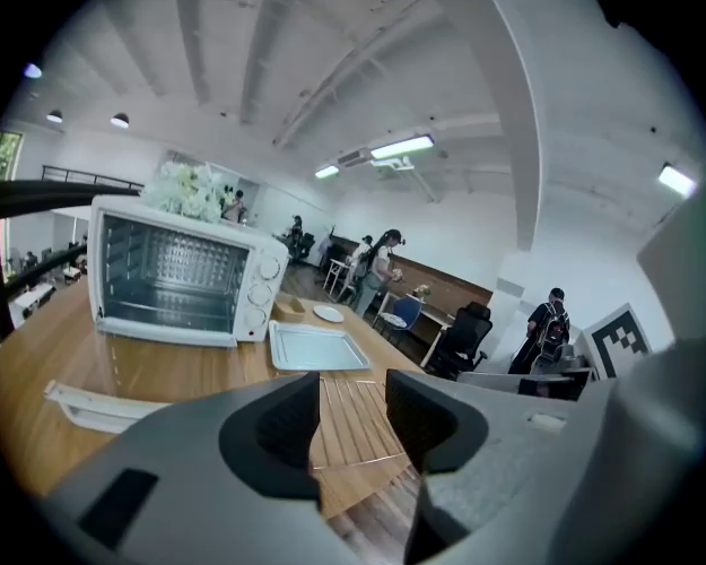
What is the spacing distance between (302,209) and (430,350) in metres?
4.983

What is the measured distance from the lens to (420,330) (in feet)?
9.786

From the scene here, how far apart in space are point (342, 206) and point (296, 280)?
3.131 m

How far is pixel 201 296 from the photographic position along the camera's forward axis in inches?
17.68

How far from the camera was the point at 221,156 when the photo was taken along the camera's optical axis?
10.712 ft

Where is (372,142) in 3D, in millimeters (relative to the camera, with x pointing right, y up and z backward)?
(363, 2663, -2729)

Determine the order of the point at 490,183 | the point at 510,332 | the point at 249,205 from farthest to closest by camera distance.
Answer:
1. the point at 249,205
2. the point at 490,183
3. the point at 510,332

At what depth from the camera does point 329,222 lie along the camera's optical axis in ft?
17.839

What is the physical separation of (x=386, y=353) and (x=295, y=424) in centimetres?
64.4

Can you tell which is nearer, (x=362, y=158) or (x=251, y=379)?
(x=251, y=379)

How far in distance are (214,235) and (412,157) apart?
3.502m

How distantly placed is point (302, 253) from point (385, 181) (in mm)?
3127

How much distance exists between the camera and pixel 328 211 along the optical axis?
5.326 metres

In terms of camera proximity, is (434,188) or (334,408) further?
(434,188)

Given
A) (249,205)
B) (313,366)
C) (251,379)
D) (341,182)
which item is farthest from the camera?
(341,182)

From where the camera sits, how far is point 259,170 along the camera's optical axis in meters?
3.956

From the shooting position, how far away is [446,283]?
9.067 feet

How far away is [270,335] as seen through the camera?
0.451m

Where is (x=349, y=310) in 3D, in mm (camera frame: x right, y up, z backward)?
(-20, -165, -1006)

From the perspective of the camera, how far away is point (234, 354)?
0.343 m

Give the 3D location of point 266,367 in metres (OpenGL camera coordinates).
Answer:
(-0.205, -0.200, -0.352)

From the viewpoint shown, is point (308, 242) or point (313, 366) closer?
point (313, 366)

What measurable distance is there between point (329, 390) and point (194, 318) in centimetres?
37.4
